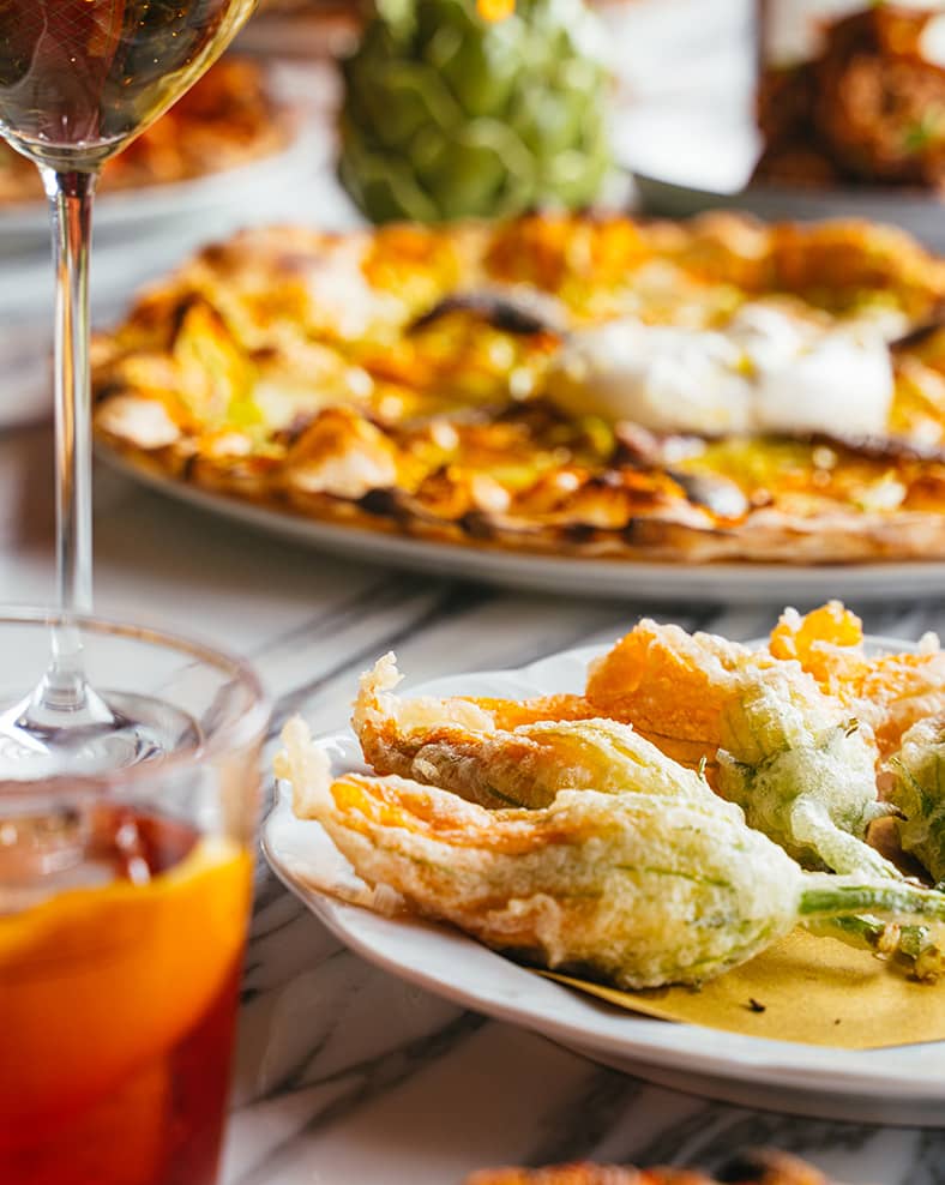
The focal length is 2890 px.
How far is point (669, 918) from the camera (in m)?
0.407
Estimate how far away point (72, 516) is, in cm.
52.1
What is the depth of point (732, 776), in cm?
44.8
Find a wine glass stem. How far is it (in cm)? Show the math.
Position in the image: (73, 426)
Edges: (68, 709), (73, 172)
Span in the image = sqrt((73 - 68)^2 + (709 - 172)^2) = 537 px
Real span ≈ 9.7 cm
Distance = focal length * real span / span in the image = 2890 * 9.7 / 537 = 52.2 cm
